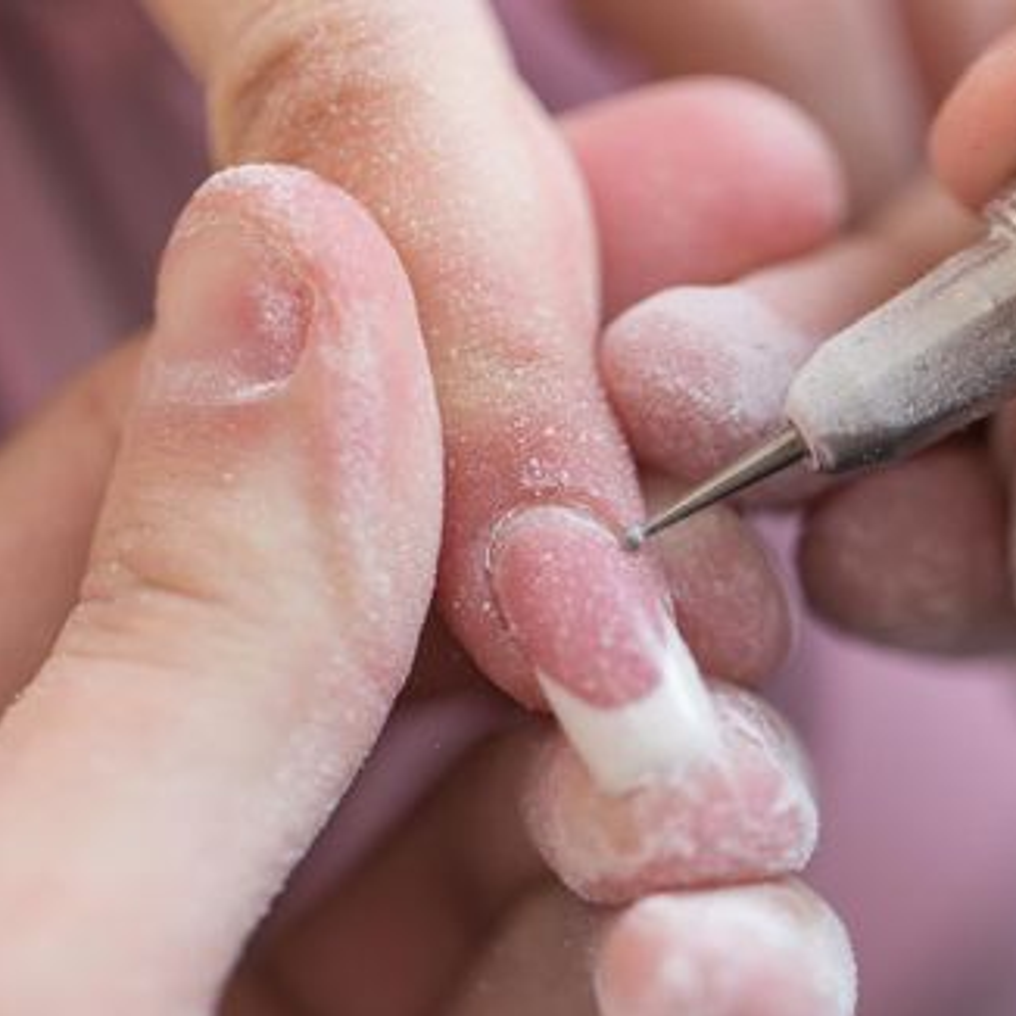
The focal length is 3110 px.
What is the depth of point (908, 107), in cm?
30.9
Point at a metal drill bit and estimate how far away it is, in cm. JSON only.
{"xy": [724, 484], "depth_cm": 22.8}
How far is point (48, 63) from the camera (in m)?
0.339
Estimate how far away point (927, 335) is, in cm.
22.6
